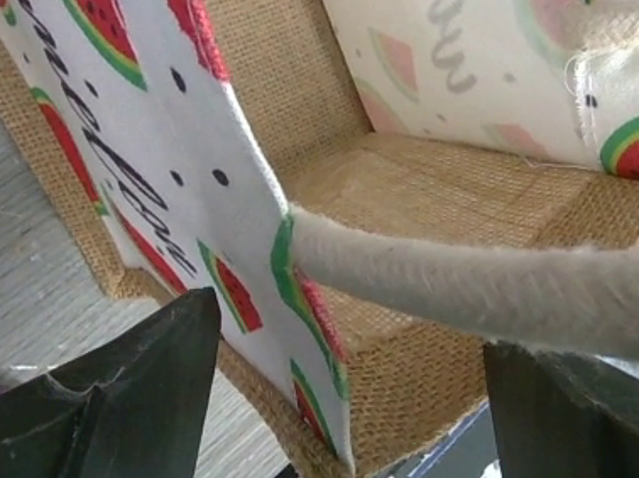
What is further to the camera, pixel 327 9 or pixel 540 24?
pixel 327 9

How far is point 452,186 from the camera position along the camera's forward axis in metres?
0.218

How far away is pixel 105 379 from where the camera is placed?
0.311 ft

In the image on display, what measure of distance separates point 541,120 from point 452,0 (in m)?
0.047

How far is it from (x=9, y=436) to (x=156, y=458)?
40 millimetres

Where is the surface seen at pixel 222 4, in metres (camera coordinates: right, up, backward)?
(-0.036, 0.086, -0.244)

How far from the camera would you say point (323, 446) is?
0.141 metres

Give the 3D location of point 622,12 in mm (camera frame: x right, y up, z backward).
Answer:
(76, 57, -161)

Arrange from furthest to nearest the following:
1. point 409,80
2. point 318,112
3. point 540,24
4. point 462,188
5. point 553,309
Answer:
point 318,112 → point 409,80 → point 462,188 → point 540,24 → point 553,309

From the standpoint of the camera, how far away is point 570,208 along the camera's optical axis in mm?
186

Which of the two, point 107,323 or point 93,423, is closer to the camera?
point 93,423

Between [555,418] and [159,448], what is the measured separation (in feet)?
0.204

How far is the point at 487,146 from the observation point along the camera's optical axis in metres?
0.227

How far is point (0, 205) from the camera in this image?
0.748ft

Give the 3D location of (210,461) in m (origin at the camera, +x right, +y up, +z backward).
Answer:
(-0.048, -0.099, -0.298)

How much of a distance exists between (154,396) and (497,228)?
0.388 ft

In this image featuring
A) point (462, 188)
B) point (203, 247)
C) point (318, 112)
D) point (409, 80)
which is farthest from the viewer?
point (318, 112)

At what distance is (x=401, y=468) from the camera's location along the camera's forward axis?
36.3cm

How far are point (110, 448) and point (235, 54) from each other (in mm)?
191

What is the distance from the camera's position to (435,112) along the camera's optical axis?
0.788 feet

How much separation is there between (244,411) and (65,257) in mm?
108

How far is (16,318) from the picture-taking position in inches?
9.44

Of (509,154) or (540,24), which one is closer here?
(540,24)
